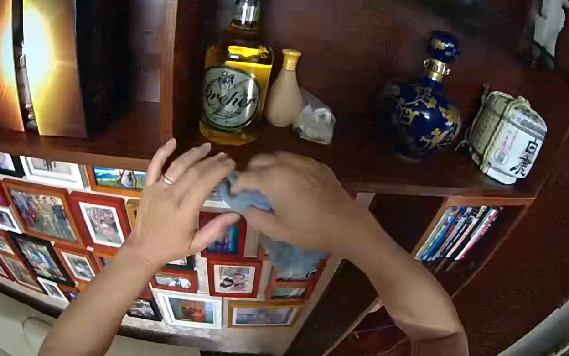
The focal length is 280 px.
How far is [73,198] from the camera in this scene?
57.6cm

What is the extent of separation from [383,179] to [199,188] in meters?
0.332

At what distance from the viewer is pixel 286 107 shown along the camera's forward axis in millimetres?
457

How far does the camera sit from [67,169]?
51.9cm

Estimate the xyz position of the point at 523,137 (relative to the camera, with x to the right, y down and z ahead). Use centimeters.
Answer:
(49.1, -7.0, 41.2)

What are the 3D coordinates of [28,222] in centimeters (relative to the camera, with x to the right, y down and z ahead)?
(-81.2, 16.1, 60.5)

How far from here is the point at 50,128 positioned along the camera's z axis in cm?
31.4

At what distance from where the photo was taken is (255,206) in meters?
0.280

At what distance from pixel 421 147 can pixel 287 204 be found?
307 millimetres

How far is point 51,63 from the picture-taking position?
0.262 m

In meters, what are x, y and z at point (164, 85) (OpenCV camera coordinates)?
(-0.132, -0.100, 0.275)

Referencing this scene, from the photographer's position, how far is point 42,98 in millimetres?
285

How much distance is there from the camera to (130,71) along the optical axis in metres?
0.424

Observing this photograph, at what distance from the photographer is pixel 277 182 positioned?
25.8cm

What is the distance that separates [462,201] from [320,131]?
303 millimetres
